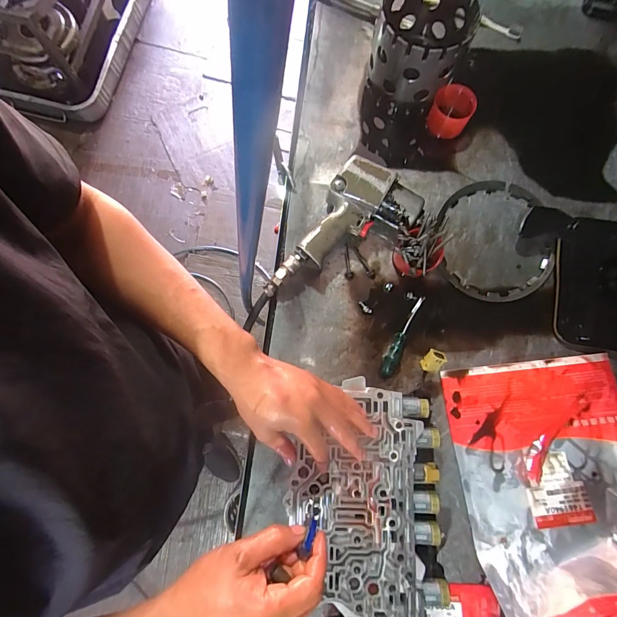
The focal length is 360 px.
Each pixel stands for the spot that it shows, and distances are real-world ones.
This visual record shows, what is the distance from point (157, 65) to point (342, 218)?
1709mm

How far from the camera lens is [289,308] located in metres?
0.543

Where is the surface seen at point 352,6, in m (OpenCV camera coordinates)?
(0.081, -0.556, 0.666)

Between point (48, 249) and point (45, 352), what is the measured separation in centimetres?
8.2

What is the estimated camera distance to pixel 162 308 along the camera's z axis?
36.1cm

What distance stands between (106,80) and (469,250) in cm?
186.4

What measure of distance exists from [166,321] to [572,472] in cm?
58.3

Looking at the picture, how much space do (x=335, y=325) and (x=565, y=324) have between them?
14.15 inches

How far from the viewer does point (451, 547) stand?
0.485 m

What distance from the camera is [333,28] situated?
0.662 meters

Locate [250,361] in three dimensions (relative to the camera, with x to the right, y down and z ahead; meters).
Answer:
(-0.060, 0.054, 0.372)

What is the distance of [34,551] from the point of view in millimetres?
228

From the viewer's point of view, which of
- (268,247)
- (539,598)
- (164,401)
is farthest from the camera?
(268,247)

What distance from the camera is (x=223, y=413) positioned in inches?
21.64

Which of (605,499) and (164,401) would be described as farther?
(605,499)

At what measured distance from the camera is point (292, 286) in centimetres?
53.9

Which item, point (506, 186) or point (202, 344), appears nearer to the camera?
point (202, 344)

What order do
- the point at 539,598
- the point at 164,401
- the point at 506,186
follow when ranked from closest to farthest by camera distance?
the point at 164,401 → the point at 539,598 → the point at 506,186

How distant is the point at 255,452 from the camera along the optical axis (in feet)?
1.630

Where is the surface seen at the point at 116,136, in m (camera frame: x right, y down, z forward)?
(-0.824, -0.737, 1.552)

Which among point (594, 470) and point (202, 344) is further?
point (594, 470)

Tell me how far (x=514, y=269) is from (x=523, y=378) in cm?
17.5

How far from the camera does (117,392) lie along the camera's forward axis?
28.0 cm
